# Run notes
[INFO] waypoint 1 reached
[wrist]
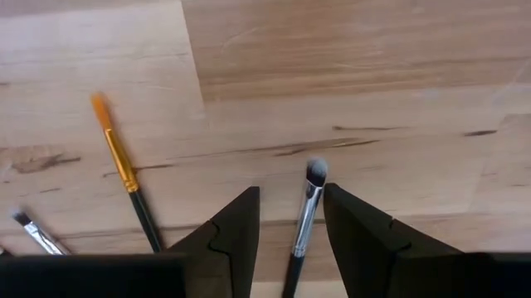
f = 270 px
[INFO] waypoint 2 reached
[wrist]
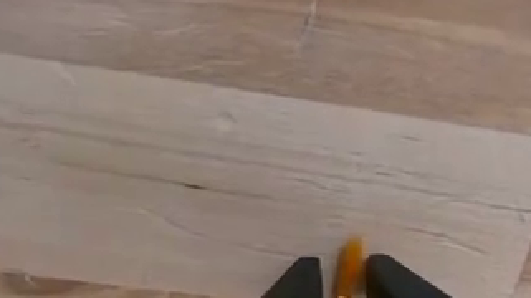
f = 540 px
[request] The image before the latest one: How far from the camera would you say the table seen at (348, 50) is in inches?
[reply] 3.0 in
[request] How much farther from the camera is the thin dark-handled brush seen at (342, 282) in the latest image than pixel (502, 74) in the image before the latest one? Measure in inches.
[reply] 1.2 in
